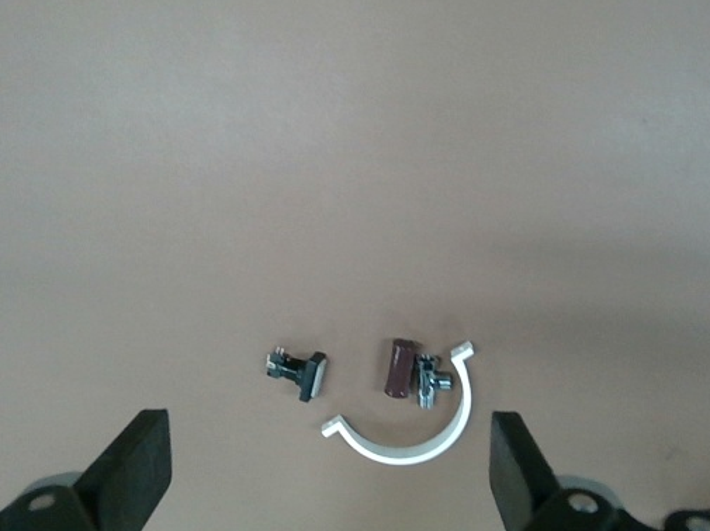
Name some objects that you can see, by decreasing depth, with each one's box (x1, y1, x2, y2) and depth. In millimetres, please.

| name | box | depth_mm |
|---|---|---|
| black metal connector | [266, 347, 328, 402] | 611 |
| dark brown block | [384, 339, 418, 398] | 606 |

